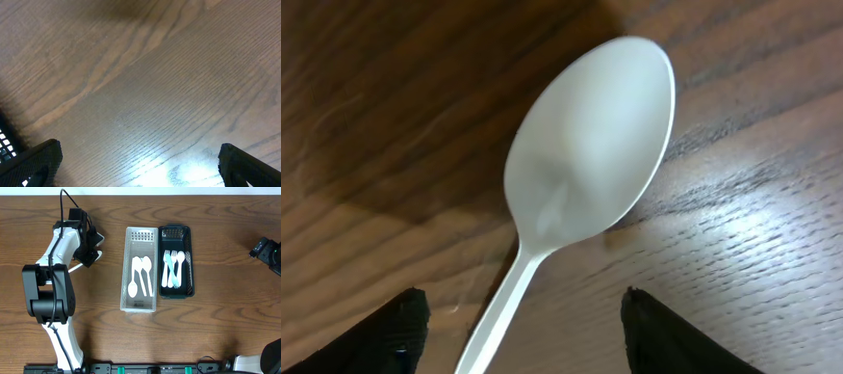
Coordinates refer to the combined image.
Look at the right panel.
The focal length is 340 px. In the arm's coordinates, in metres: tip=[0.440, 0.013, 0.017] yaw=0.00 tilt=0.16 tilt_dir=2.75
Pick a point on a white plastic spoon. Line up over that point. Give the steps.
White plastic spoon: at (586, 155)
Going straight down, the gripper lands at: (526, 262)
Offset right in the image: about 0.016 m
Offset up in the image: about 0.041 m
Image right, in the arm's axes = (cos(yaw), sin(yaw)) = (cos(0.00), sin(0.00)) = (1.000, 0.000)
Image up, in the arm's axes = (-sin(yaw), cos(yaw)) = (0.000, 1.000)
Move = offset right * image right + offset up * image up = 0.016 * (1.000, 0.000) + 0.041 * (0.000, 1.000) = (0.016, 0.041) m
Goal = tip + move = (0.440, 0.013) + (0.016, 0.041) = (0.456, 0.054) m
Distance to move = sqrt(0.016^2 + 0.041^2) = 0.044 m
Lined up already (within 0.02 m)? 0.044 >= 0.02, so no
